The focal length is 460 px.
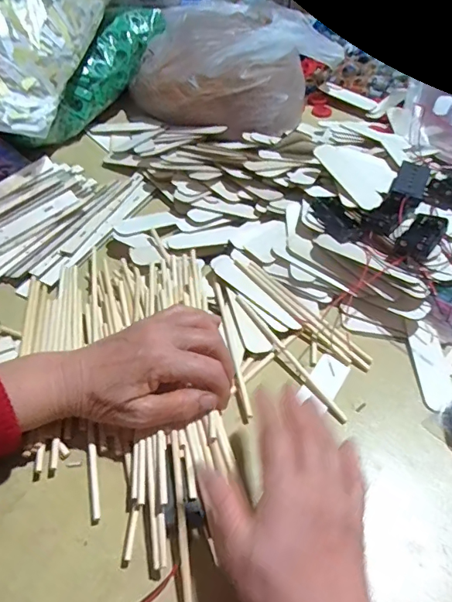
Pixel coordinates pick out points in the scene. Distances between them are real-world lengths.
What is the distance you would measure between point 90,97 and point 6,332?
0.367 metres

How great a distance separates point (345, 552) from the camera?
10.51 inches

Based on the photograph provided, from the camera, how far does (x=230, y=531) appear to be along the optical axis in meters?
0.272

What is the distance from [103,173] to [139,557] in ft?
1.558

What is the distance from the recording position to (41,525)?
0.325 metres

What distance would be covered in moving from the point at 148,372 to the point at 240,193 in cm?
29.2

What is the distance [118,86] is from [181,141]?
0.143 m

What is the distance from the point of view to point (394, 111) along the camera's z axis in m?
0.705

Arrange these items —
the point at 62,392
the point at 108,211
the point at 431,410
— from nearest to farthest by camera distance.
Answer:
1. the point at 62,392
2. the point at 431,410
3. the point at 108,211

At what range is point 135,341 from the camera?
349 mm

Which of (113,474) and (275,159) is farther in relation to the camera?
(275,159)

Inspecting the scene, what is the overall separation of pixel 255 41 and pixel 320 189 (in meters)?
0.260

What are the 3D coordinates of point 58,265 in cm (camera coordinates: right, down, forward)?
(-17.4, -3.7, 48.0)

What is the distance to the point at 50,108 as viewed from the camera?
0.522 m

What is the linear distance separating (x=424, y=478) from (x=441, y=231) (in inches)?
9.10

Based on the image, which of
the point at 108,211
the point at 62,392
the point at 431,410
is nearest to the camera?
the point at 62,392

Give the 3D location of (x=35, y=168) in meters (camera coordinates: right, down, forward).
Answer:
(-0.224, -0.157, 0.546)

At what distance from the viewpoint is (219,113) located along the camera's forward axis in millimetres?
632

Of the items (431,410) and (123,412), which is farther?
(431,410)

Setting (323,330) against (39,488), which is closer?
(39,488)

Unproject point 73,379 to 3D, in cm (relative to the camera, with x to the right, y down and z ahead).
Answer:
(-11.0, 5.7, 33.7)

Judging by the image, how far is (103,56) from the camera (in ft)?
2.104

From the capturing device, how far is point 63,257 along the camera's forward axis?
19.16 inches
